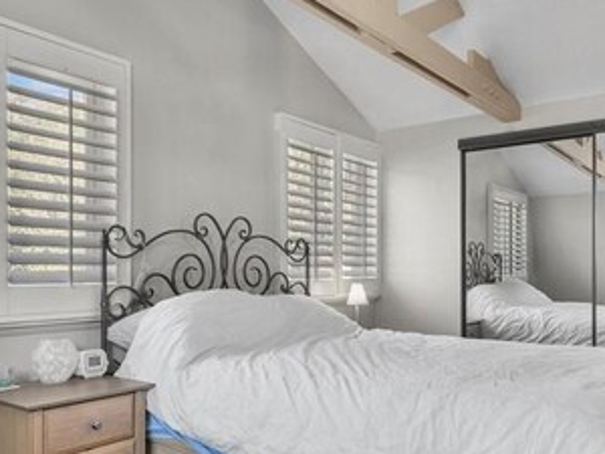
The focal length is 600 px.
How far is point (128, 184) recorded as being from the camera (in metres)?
3.15

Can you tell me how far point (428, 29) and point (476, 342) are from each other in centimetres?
186

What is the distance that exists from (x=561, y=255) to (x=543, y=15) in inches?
63.6

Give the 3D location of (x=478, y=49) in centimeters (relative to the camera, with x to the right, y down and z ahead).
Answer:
(118, -118, 415)

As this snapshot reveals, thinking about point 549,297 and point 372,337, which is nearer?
point 372,337

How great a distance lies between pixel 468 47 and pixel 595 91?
93cm

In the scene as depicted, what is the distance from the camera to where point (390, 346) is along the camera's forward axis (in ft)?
9.76

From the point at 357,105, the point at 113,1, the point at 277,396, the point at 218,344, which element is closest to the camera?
the point at 277,396

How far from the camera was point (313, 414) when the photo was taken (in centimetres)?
204

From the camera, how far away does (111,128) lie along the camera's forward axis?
309 centimetres

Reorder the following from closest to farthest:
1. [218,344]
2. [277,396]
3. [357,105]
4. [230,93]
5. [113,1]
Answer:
[277,396] < [218,344] < [113,1] < [230,93] < [357,105]

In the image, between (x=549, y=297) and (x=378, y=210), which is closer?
(x=549, y=297)

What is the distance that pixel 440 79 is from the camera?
3617 mm

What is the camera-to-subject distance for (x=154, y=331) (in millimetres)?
2644

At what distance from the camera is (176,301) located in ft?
9.03

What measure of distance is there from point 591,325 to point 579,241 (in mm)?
595

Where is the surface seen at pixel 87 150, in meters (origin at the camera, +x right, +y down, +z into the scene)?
(-1.07, -0.37, 3.00)

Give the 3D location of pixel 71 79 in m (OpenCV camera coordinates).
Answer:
(-1.11, -0.69, 2.92)

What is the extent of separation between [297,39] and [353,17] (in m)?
1.92

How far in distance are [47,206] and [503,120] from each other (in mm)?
3217

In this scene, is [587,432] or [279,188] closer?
[587,432]

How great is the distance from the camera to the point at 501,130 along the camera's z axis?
4.63 m

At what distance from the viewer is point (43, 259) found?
2724mm
